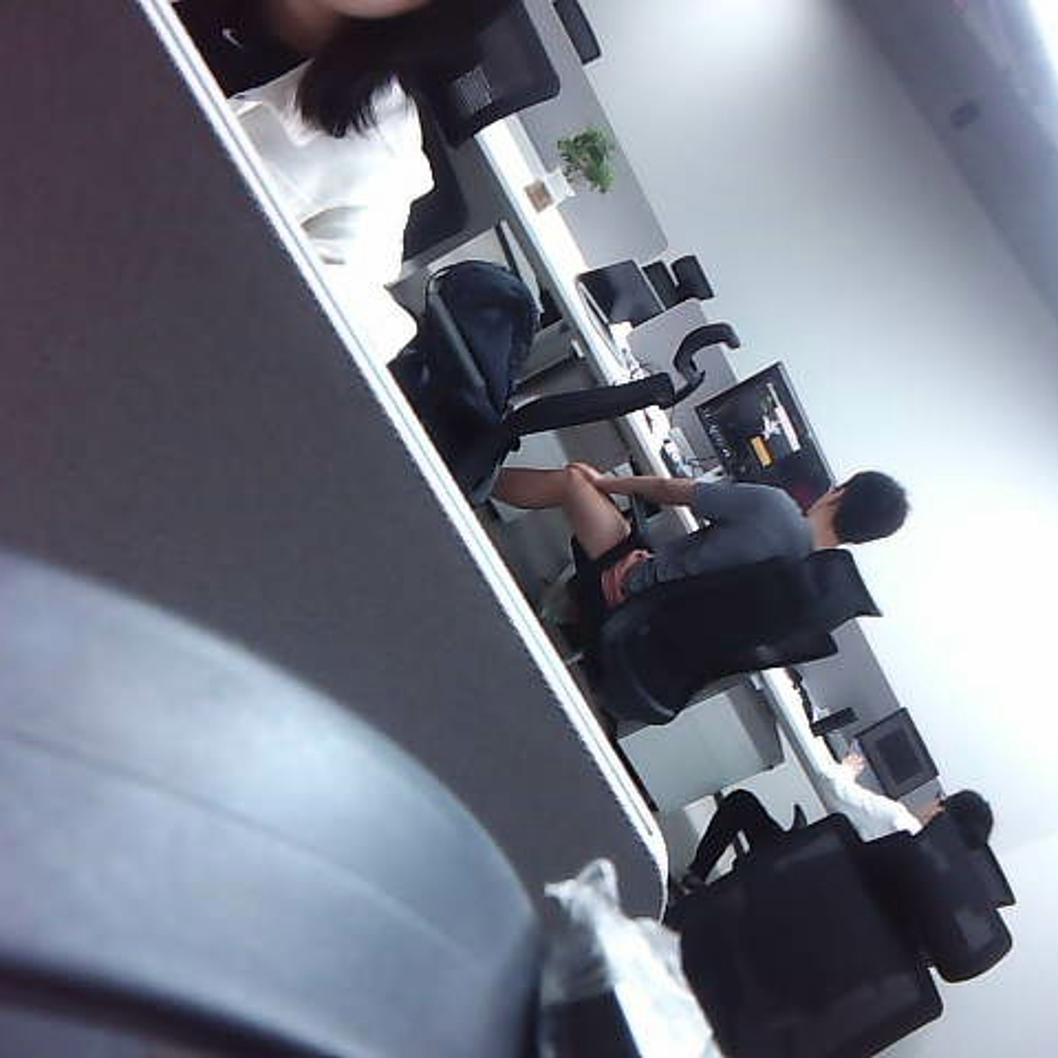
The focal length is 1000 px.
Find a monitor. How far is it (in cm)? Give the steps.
Pixel: (754, 419)
Endpoints: (726, 468), (807, 428)
Apparent size = sqrt((807 - 726)**2 + (468 - 428)**2) = 90 px
Physical size ~ 31.9 cm
Depth = focal length * physical size / apparent size = 1000 * 31.9 / 90 = 354.4 cm
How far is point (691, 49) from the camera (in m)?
4.62
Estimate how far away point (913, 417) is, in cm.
444.1
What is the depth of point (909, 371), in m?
4.48
